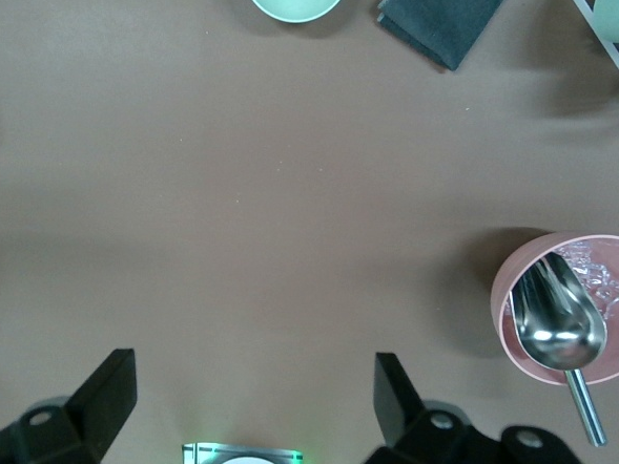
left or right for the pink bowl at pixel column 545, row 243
I'd say right.
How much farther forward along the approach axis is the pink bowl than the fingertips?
29.8 centimetres more.
